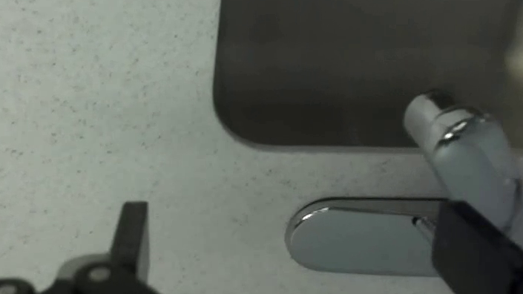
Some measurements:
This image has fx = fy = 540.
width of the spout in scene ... 26 millimeters
